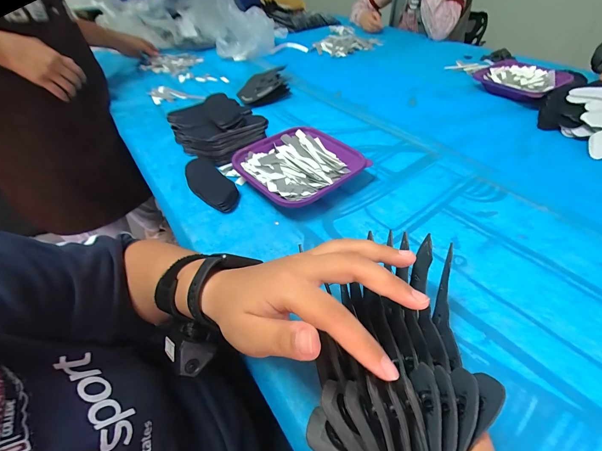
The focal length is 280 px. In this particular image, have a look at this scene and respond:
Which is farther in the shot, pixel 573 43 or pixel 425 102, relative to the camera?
pixel 573 43

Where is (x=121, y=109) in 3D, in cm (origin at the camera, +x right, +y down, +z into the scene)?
(-48.4, -31.4, 77.6)

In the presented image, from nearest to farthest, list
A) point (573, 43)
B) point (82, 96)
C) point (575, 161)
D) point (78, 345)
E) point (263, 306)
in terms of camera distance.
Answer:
point (263, 306) < point (78, 345) < point (575, 161) < point (82, 96) < point (573, 43)

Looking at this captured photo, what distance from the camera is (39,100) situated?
64.1cm

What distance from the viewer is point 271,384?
27.8cm

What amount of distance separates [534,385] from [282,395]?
243 millimetres

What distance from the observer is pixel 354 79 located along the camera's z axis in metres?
0.833

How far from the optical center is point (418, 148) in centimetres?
56.9

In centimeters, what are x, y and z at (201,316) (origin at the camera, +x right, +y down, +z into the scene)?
(-7.8, 7.2, 22.3)

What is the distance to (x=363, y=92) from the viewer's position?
776 millimetres

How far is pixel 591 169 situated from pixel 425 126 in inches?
12.38

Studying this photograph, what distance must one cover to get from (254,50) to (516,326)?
1.146 meters

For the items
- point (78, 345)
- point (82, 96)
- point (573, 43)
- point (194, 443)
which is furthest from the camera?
point (573, 43)

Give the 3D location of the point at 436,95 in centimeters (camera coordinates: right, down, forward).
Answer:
(38.8, -37.0, 77.9)

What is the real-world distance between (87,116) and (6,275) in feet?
2.084

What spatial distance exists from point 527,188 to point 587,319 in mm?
244

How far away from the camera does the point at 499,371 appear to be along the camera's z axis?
26.8cm

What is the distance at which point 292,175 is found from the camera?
47.2 cm

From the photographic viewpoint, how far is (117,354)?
0.279 meters

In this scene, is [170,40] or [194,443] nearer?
[194,443]

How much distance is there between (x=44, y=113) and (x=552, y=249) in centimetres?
102.0

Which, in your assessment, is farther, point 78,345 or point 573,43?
point 573,43

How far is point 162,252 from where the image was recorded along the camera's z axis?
319mm
